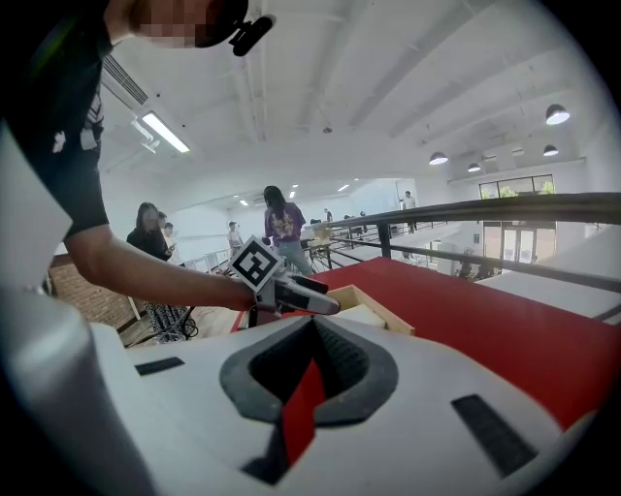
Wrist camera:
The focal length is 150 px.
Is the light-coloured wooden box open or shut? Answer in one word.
Open
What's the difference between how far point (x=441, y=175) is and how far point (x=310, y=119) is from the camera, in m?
The distance from the camera to point (x=441, y=175) exceeds that to point (x=310, y=119) by 1.55 metres.
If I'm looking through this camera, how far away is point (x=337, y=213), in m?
The depth at point (x=337, y=213) is 5.46 metres.
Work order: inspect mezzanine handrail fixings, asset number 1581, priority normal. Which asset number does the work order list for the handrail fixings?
The work order lists asset number 1581.
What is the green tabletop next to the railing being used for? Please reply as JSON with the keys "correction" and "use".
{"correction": "The surface next to the railing is red, not green.", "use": "It has a shallow wooden box resting on it."}
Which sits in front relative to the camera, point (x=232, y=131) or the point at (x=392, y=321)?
Comparing point (x=232, y=131) with the point at (x=392, y=321), the nearer to the camera is the point at (x=392, y=321).
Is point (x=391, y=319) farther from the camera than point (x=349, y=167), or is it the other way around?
Of point (x=391, y=319) and point (x=349, y=167), the one farther from the camera is point (x=349, y=167).
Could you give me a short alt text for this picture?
A fisheye view of a person reaching out with a marker-tagged gripper beside a red surface in a bright white hall.
